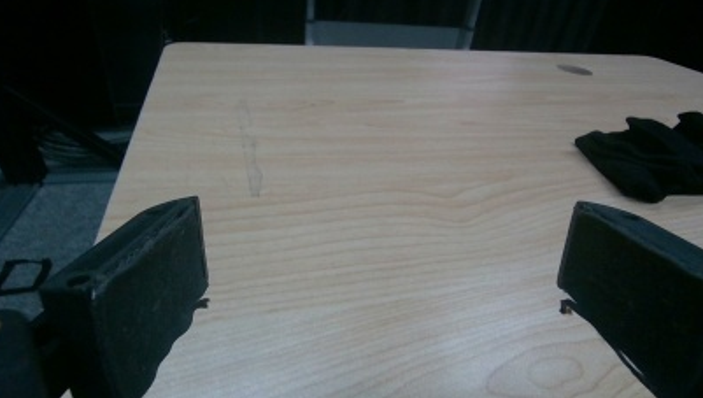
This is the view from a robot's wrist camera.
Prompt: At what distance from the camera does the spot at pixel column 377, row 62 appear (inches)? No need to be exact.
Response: It's roughly 19 in from the lens.

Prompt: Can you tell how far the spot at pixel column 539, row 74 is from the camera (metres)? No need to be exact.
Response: Close to 0.52 m.

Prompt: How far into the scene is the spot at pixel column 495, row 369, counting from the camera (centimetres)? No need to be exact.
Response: It's 15 cm away.

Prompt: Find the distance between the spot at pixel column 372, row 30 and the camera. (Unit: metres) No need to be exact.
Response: Roughly 1.75 m.

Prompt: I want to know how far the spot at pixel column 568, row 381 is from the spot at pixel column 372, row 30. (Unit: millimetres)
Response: Roughly 1805 mm.

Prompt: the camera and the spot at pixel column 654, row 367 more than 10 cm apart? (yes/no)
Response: no

